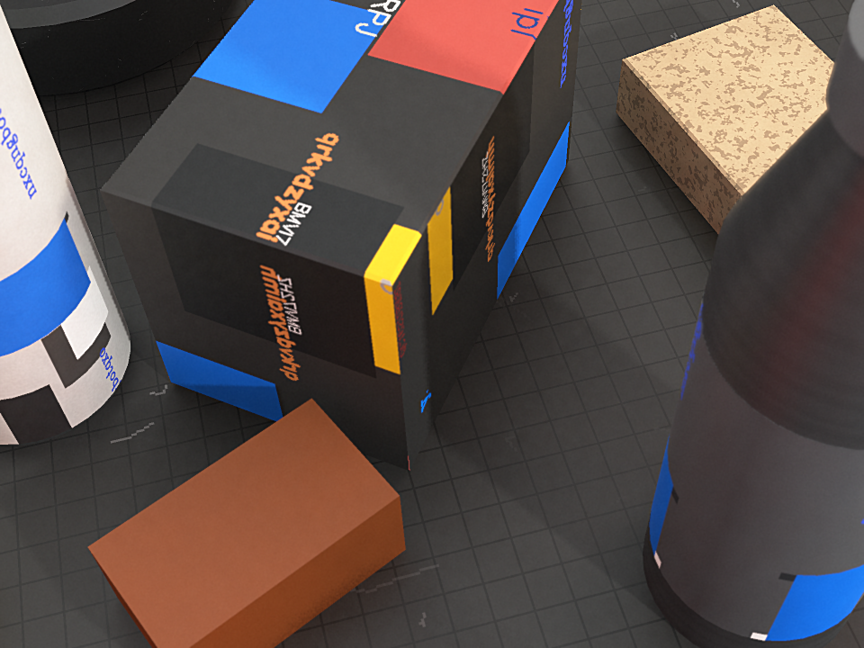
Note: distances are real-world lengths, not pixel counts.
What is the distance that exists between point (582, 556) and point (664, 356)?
0.209 feet

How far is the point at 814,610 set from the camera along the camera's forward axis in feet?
0.799

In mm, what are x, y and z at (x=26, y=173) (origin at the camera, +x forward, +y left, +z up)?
(250, 85, 32)

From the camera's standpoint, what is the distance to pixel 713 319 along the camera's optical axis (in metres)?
0.200

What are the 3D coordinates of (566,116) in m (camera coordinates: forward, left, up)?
(0.341, -0.038, 0.059)

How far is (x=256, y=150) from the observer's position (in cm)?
26.3

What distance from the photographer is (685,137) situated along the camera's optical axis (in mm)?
340

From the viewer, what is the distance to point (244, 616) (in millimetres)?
254

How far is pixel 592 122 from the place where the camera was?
373mm

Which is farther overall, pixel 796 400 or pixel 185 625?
pixel 185 625

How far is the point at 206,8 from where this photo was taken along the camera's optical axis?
0.393m

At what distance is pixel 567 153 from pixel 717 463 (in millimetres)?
161

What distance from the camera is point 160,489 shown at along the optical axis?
11.80 inches

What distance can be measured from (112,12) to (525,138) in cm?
14.5

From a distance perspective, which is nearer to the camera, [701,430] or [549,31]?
[701,430]

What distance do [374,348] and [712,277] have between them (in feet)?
0.285

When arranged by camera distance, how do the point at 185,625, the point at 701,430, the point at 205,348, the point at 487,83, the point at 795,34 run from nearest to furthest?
the point at 701,430, the point at 185,625, the point at 487,83, the point at 205,348, the point at 795,34
